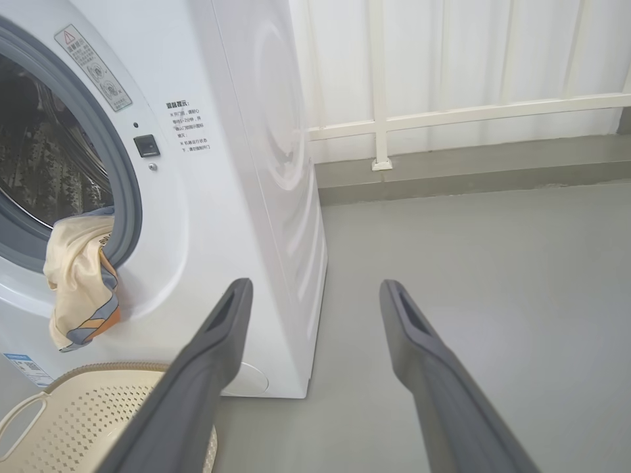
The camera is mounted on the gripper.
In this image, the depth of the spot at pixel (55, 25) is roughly 293 mm.
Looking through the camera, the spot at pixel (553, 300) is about 652 mm away.
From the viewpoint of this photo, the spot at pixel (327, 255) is 891 mm away.
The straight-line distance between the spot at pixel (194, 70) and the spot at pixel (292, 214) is 272 mm.
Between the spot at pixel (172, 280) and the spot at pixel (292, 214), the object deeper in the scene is the spot at pixel (292, 214).
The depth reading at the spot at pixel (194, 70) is 281 mm.
